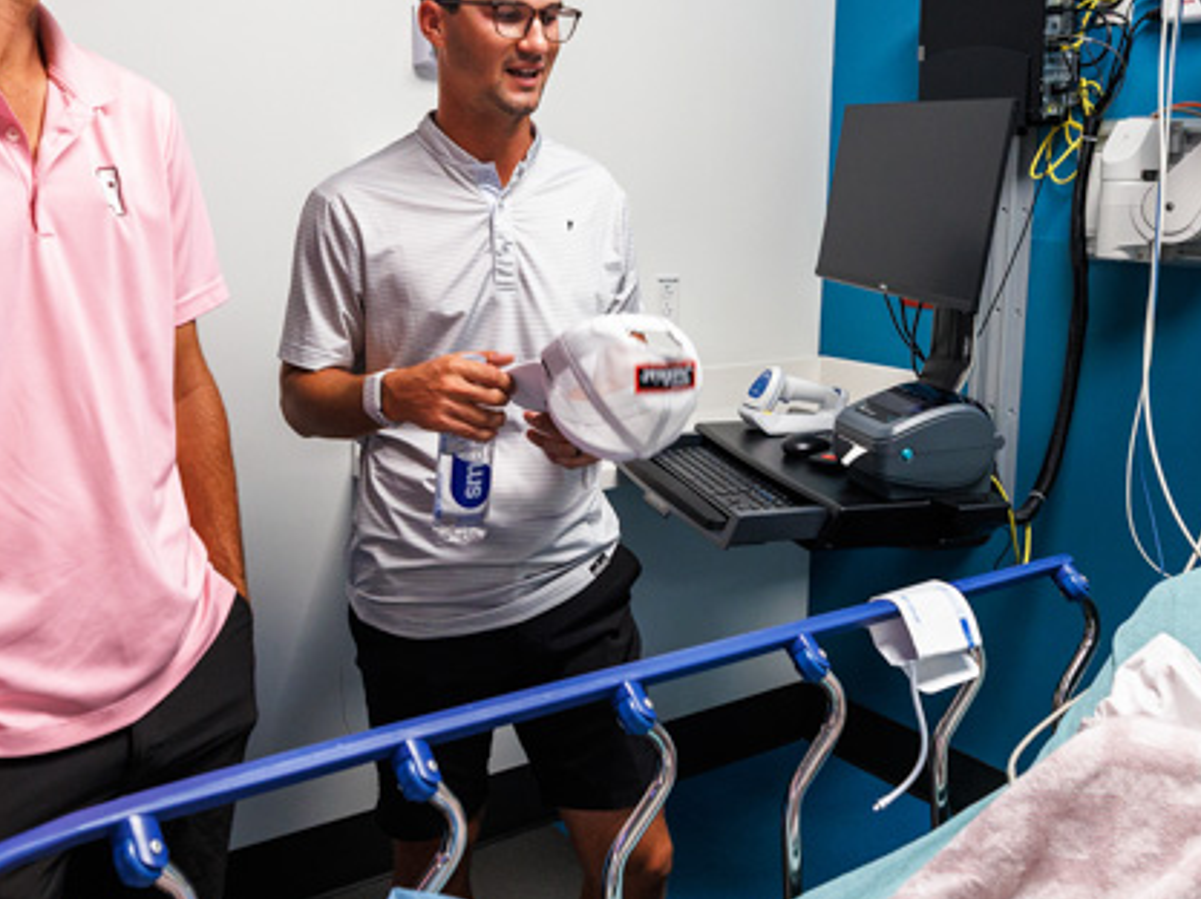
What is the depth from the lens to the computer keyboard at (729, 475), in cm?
236.9
